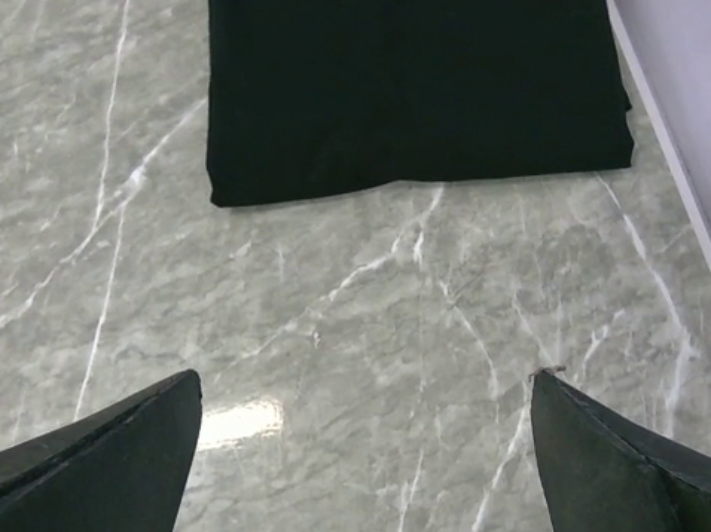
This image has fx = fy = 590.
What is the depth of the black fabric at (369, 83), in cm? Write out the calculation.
Real size ≈ 28.8 cm
Edges: (211, 83), (621, 83)
Size in the image = 621 - 211 = 410 px
Distance from the camera = focal length * real size / size in the image = 590 * 28.8 / 410 = 41.4 cm
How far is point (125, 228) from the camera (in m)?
0.423
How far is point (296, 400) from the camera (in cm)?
38.2
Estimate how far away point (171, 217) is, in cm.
42.2
